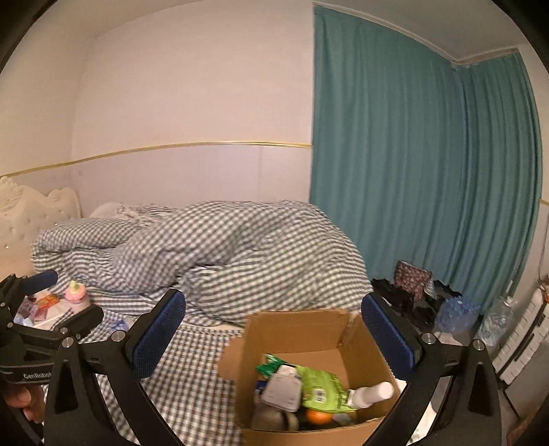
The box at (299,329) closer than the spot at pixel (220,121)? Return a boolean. True
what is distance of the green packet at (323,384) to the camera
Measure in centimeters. Roughly 31.9cm from the viewpoint.
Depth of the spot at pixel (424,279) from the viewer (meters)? 1.564m.
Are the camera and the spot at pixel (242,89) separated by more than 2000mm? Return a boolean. False
